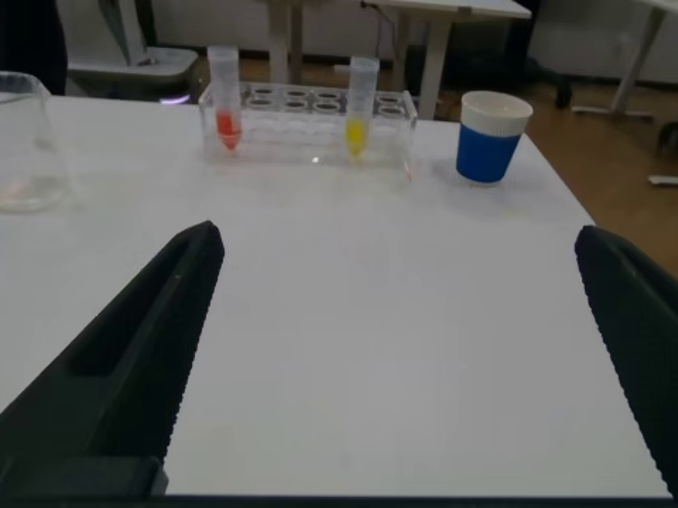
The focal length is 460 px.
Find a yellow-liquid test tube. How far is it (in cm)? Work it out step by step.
Position in the image: (363, 64)
Edge pixels: (351, 155), (365, 57)
Size in the image = √((365 - 351)² + (155 - 57)²) = 99 px
Real size ≈ 11.0 cm
Depth = focal length × real size / size in the image = 460 × 11.0 / 99 = 51.1 cm
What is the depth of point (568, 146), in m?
2.499
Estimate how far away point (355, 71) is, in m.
0.484
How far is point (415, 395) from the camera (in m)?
0.313
